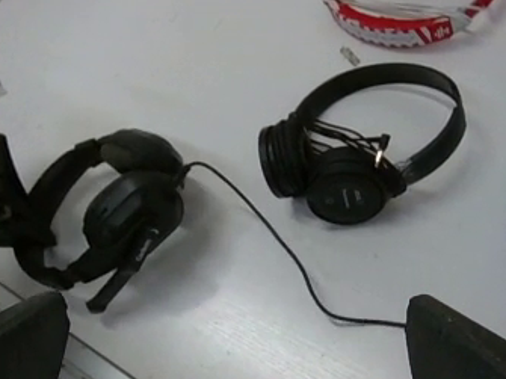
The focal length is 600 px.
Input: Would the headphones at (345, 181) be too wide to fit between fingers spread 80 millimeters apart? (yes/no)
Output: yes
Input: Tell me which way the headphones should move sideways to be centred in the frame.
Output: left
